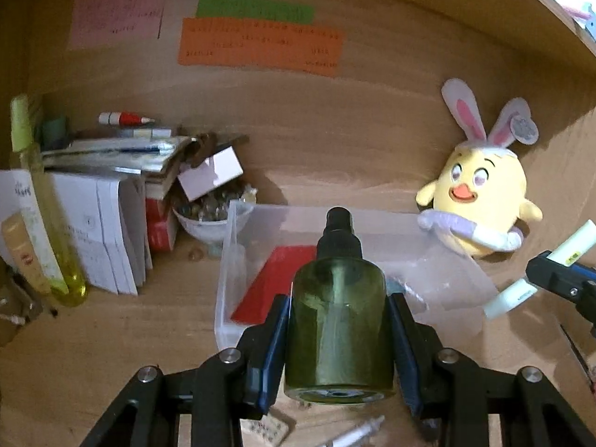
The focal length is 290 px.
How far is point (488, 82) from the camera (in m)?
0.401
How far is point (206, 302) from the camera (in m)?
0.268
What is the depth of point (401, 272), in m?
0.375
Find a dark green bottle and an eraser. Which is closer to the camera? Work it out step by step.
Dark green bottle: at (339, 343), depth: about 8.9 cm
Eraser: at (271, 429), depth: about 17.0 cm
Compare the depths: 8.9 < 17.0
Answer: dark green bottle
